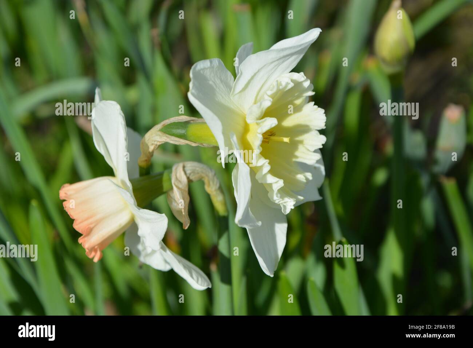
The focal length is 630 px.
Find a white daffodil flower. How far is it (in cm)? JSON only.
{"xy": [265, 136], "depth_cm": 24.5}
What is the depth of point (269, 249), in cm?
24.2
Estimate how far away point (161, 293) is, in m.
0.289
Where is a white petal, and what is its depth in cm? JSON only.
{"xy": [215, 100], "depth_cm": 22.7}
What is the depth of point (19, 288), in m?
0.301
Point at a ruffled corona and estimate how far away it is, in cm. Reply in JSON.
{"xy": [97, 212], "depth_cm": 24.7}
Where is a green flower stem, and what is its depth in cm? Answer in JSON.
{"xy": [398, 171], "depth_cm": 30.9}
